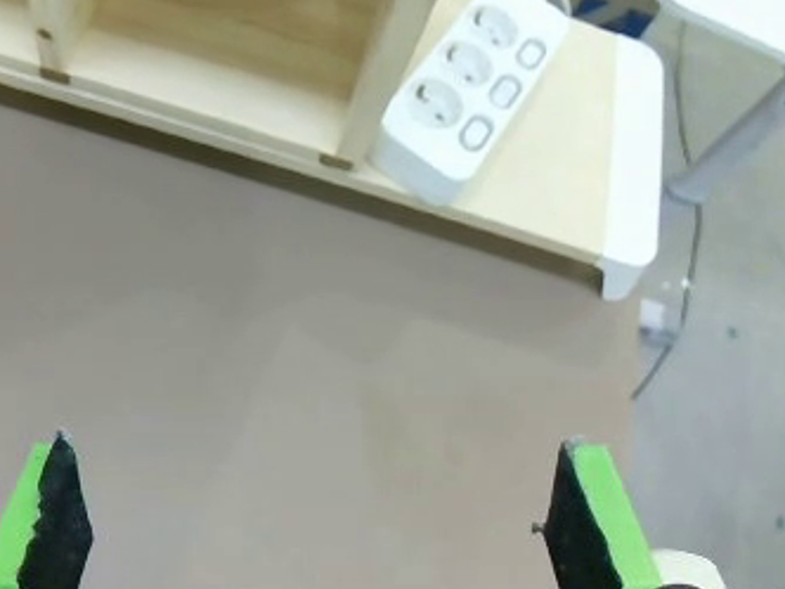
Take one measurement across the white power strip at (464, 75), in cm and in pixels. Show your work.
True size ≈ 7.0 cm
Edge pixels: (431, 52), (516, 111)
Apparent size = √((516 − 431)² + (111 − 52)²) = 103 px
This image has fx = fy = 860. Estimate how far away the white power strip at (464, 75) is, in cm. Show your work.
Distance from the camera = focal length × true size / apparent size = 860 × 7.0 / 103 = 58.4 cm
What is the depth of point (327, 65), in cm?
56.1
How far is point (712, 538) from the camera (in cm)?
146.6
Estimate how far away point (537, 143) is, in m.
0.584
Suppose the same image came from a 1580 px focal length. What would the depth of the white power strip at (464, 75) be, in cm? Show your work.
Distance from the camera = focal length × true size / apparent size = 1580 × 7.0 / 103 = 107.4 cm
